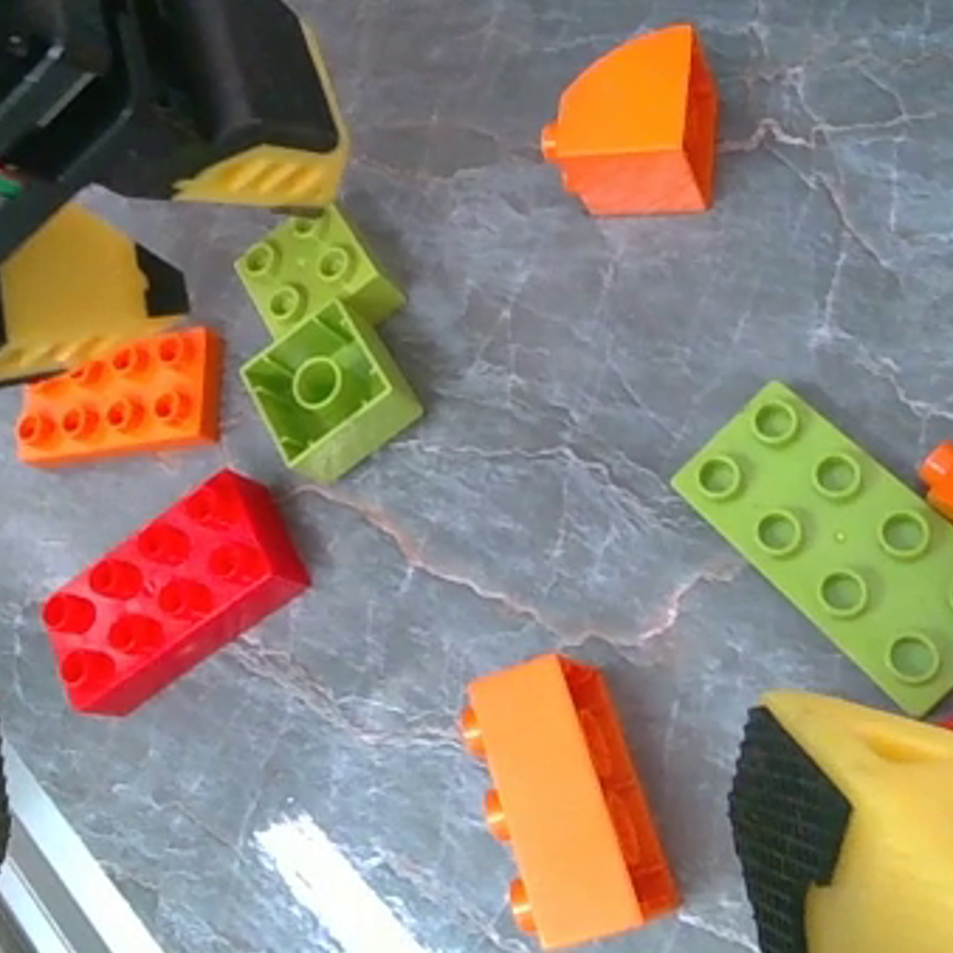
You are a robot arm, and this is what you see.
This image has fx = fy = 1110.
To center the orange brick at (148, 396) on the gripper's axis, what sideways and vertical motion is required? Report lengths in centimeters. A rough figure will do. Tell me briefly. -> Go 6 cm to the left and 8 cm down.
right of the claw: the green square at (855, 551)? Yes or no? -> yes
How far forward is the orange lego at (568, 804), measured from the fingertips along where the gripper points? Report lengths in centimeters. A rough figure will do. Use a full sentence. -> Projected onto the approach axis, the distance from the fingertips to the orange lego at (568, 804) comes to 7 cm.
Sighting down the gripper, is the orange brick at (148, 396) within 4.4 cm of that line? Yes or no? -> no
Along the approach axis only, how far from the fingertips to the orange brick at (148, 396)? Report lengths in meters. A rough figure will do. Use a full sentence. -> In the pointing direction, the distance still to close between the jaws and the orange brick at (148, 396) is 0.20 m.
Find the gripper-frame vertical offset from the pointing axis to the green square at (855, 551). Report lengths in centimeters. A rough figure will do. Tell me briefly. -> You'd move 6 cm down.
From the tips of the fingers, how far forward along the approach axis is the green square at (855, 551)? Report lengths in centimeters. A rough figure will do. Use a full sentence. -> Moving straight along its axis, the tool tip reaches the level of the green square at (855, 551) after 10 cm.
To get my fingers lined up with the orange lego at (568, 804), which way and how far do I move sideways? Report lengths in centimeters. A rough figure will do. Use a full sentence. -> The lateral move that lines the hand up with the orange lego at (568, 804) is 4 cm to the right.
